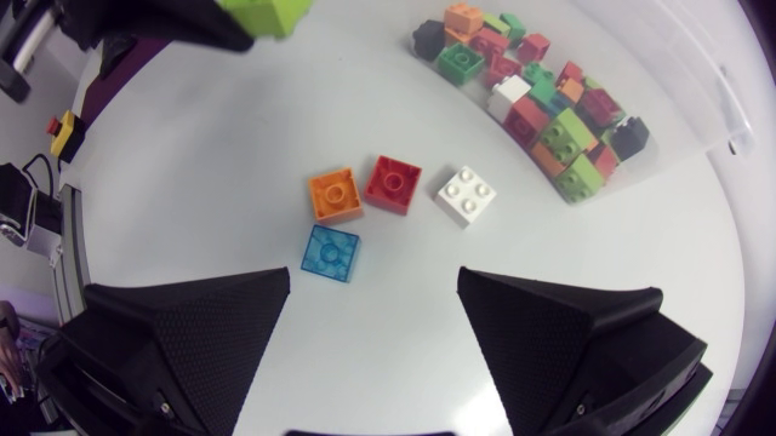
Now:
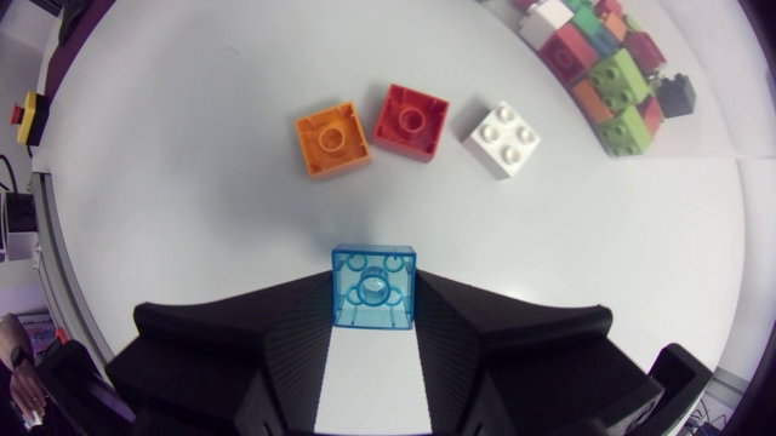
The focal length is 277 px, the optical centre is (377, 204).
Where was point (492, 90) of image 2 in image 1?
[460, 158]
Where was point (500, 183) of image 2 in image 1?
[464, 231]
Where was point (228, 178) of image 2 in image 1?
[252, 219]
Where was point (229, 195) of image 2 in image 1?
[252, 232]
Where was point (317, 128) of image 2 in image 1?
[324, 187]
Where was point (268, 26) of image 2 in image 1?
[291, 103]
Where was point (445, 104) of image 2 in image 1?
[419, 170]
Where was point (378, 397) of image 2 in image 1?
[359, 412]
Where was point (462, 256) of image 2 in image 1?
[433, 288]
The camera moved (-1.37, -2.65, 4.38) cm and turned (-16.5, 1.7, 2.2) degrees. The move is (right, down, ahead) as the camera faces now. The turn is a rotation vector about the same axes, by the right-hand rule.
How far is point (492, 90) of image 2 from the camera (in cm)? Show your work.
Same point in image 1: (460, 158)
Lens distortion: too large to triangulate
Depth ~ 15.3 cm
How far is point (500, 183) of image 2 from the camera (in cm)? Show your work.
Same point in image 1: (464, 231)
Lens distortion: too large to triangulate
Depth ~ 15.1 cm
